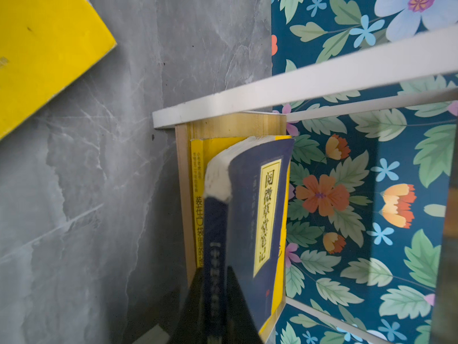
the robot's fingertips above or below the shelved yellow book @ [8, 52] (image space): below
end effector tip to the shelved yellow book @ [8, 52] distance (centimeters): 12.7
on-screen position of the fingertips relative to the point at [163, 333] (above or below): above
